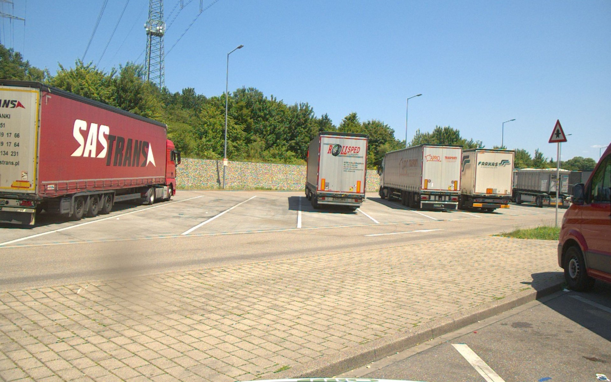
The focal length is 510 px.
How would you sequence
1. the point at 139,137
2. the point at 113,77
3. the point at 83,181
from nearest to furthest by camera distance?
the point at 83,181 → the point at 139,137 → the point at 113,77

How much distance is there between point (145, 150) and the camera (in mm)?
24192

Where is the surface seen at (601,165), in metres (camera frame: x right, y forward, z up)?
(4.34, 7.67, 0.32)

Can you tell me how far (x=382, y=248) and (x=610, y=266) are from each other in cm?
499

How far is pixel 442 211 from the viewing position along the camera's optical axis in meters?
32.0

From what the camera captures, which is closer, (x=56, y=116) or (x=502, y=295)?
(x=502, y=295)

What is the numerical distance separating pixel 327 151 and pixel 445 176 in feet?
30.9

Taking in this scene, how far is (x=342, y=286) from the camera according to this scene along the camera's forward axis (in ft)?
23.9

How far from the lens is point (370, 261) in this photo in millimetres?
9567

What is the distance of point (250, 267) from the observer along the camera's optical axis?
8489mm

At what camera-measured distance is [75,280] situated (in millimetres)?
7719

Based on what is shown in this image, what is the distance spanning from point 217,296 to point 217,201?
24.7 metres

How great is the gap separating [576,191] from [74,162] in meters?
15.0

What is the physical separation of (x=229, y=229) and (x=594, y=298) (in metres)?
12.1

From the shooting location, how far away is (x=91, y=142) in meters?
18.2

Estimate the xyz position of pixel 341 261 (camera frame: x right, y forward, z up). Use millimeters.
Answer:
(581, 9575, -1304)

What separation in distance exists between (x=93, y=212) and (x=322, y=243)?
959 centimetres

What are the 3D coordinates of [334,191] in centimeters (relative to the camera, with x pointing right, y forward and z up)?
(124, 2669, -16)

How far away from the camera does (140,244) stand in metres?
12.7

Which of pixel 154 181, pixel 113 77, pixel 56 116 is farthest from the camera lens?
pixel 113 77

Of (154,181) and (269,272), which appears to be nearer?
(269,272)

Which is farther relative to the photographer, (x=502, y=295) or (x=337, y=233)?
(x=337, y=233)

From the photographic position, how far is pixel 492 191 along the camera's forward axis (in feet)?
108
